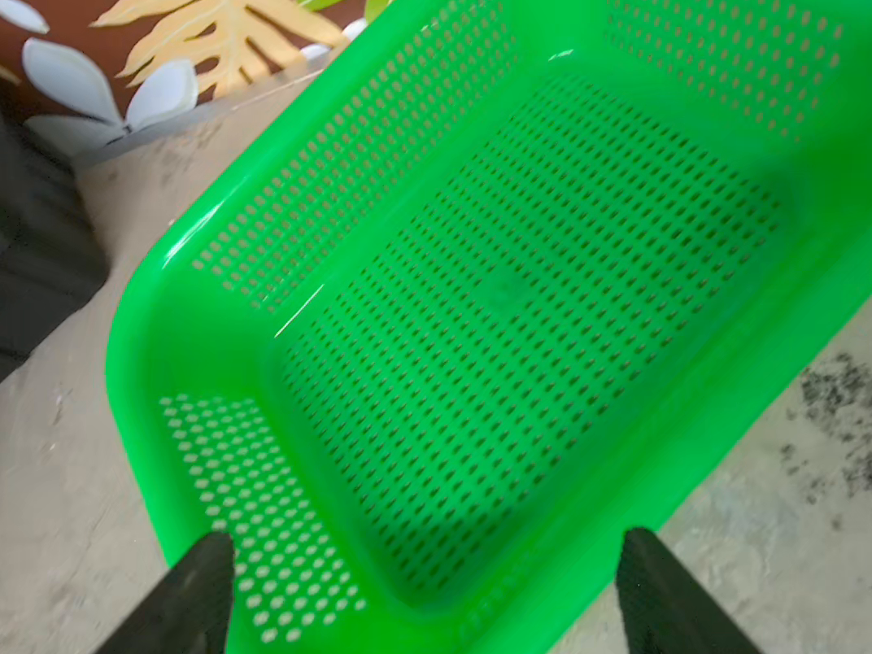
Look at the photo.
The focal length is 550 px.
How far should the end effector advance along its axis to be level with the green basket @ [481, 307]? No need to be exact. 220 millimetres
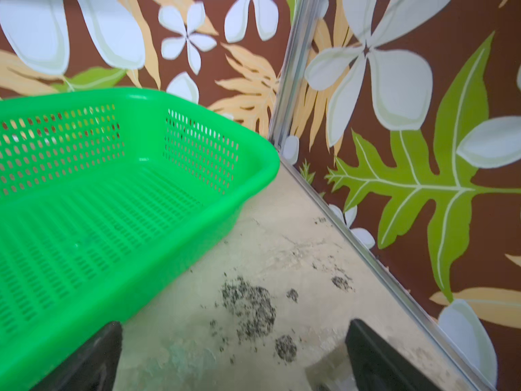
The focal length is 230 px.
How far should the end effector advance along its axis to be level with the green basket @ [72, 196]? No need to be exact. 192 millimetres
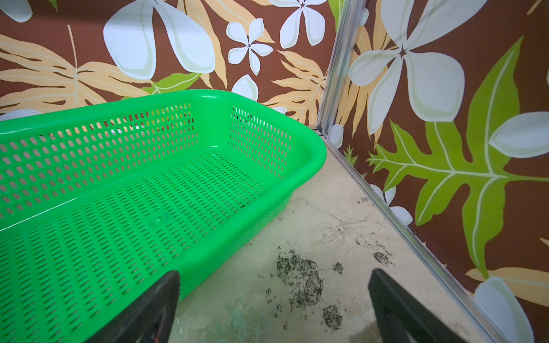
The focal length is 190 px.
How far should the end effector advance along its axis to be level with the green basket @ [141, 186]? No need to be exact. 177 millimetres
